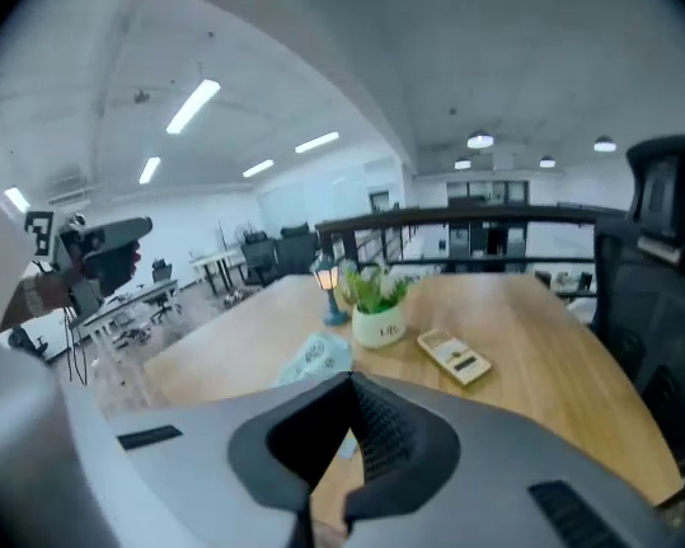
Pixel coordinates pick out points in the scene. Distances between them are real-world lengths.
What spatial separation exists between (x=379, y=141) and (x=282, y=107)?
2.160m

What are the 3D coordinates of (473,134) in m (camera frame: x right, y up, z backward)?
(2.190, 2.419, -2.441)

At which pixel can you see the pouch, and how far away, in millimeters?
(314, 356), 351 millimeters

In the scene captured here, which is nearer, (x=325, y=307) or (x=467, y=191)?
(x=325, y=307)

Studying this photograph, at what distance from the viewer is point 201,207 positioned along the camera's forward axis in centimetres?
432.0

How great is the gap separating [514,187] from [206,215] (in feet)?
27.513

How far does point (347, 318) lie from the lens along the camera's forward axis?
1.761 ft

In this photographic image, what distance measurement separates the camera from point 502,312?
39.9 cm

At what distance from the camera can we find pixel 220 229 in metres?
4.831

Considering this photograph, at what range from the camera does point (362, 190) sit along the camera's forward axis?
4.381m

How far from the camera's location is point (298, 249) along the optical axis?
201.1 cm

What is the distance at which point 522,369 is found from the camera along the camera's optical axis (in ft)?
0.773

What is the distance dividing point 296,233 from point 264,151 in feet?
12.289

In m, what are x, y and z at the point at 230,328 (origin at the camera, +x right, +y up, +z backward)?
(-0.386, -0.185, -0.600)

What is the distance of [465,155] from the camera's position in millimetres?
4055

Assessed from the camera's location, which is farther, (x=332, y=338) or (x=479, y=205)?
(x=479, y=205)

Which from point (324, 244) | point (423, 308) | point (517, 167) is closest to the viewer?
point (423, 308)

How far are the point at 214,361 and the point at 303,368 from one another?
0.287 m
